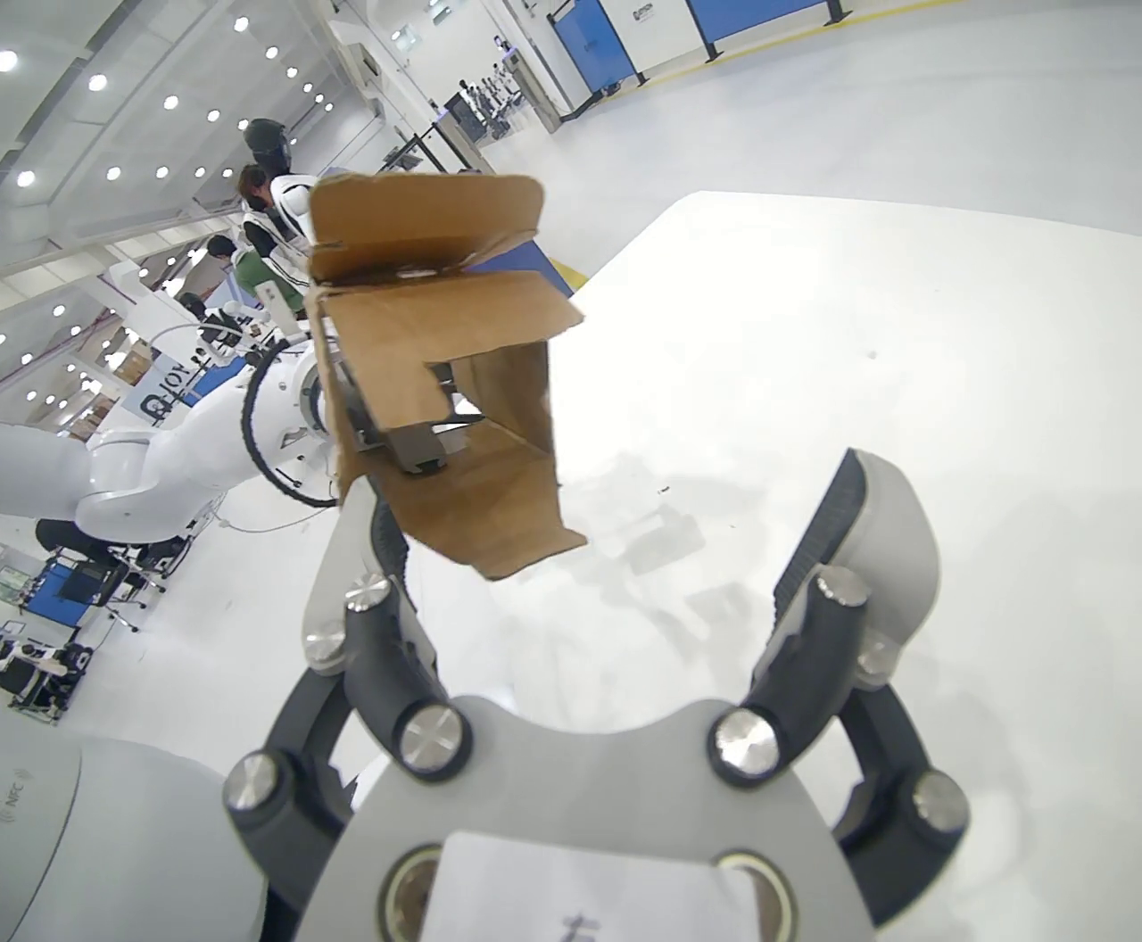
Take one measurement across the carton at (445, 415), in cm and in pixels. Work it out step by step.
True span ≈ 13.0 cm
Opposite edges: (441, 176), (448, 557)
Apparent span = √((448 − 441)² + (557 − 176)²) = 381 px
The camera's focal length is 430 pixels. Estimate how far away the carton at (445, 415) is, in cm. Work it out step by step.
Distance = focal length × true span ÷ apparent span = 430 × 13.0 ÷ 381 = 14.7 cm
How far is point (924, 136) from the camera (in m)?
1.51
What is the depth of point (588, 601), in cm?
37.3
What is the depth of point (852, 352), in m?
0.37
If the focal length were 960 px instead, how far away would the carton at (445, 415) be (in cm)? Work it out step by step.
Distance = focal length × true span ÷ apparent span = 960 × 13.0 ÷ 381 = 32.8 cm
